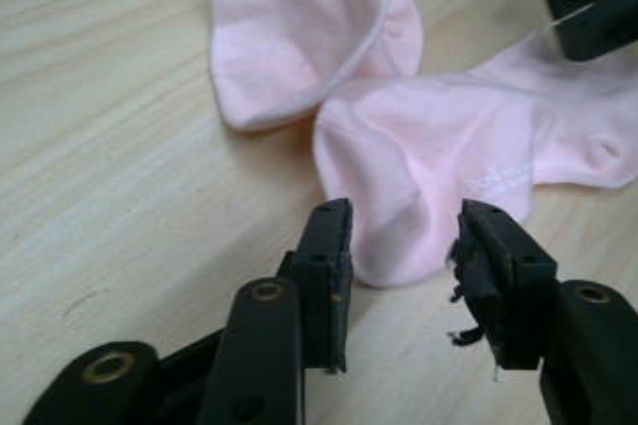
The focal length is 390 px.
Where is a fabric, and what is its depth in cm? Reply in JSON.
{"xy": [293, 46], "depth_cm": 15.8}
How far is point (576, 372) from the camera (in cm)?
6.3
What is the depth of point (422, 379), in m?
0.132
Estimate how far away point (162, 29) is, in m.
0.143
